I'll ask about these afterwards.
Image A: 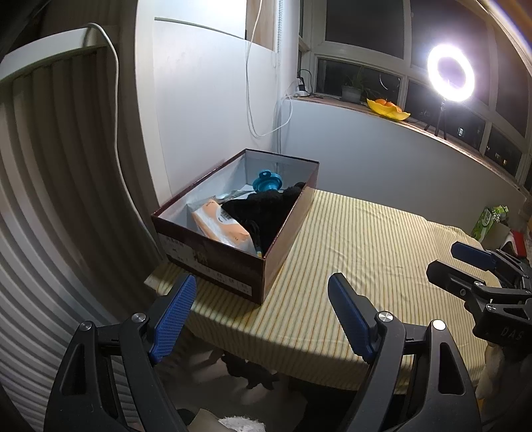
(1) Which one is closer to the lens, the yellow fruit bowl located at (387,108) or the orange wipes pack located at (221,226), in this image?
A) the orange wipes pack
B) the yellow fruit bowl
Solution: A)
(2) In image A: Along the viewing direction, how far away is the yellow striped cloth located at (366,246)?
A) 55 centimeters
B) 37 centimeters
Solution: B)
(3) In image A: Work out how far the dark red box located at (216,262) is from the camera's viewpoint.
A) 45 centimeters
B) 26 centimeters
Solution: B)
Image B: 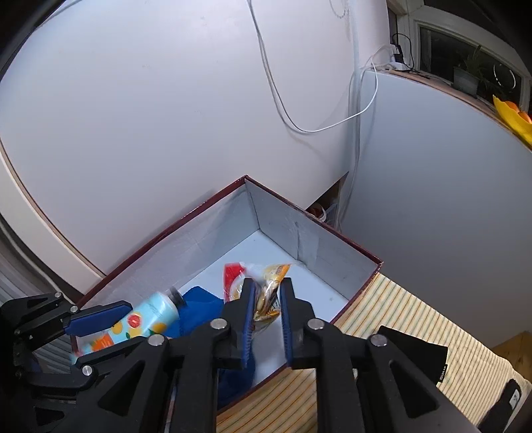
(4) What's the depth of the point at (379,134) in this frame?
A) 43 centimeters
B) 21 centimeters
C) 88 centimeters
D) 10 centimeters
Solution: A)
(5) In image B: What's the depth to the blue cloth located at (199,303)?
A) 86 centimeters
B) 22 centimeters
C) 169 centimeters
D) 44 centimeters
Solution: B)
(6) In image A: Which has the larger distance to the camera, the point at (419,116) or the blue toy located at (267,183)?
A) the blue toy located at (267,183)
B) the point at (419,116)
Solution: B)
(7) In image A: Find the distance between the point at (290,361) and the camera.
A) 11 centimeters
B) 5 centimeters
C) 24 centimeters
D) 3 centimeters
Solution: C)
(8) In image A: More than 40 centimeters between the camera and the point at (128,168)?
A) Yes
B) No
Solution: B)
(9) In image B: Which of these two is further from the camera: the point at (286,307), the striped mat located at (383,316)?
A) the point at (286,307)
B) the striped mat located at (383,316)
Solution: B)
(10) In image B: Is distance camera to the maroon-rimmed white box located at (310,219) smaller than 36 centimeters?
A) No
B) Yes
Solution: B)
